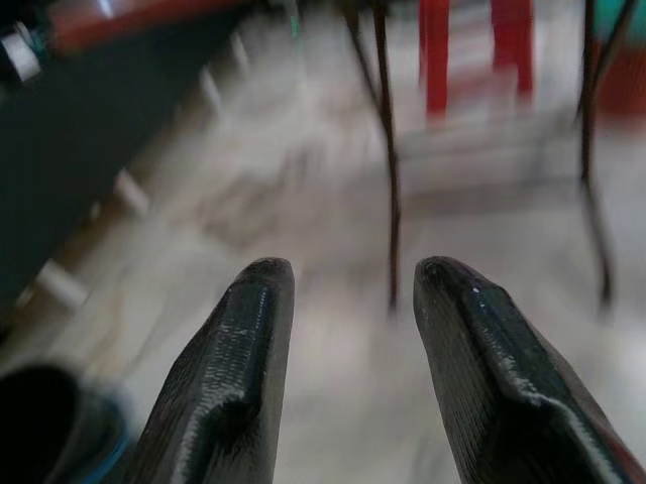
What's the distance to pixel x=618, y=321 from the camera position (inches)? No need to be exact. Write numbers in words. Thirty-one inches.
How far does pixel x=335, y=457 lie from the point of view of this shot (inches)? No need to be exact. Write numbers in words. Thirty inches.
camera-to-pixel x=569, y=230 minus camera-to-pixel x=542, y=354 (inches)? No need to be exact. Write numbers in words. Thirty-four inches.
Would you say pixel x=539, y=226 sits under 20 inches away from the camera? (Y/N) N.
How far away from the viewer does pixel x=618, y=332 sit (inches)? No need to be exact. Write numbers in words. Thirty-one inches.
Is pixel x=580, y=259 less than 60 inches away from where the picture was taken? (Y/N) Y.
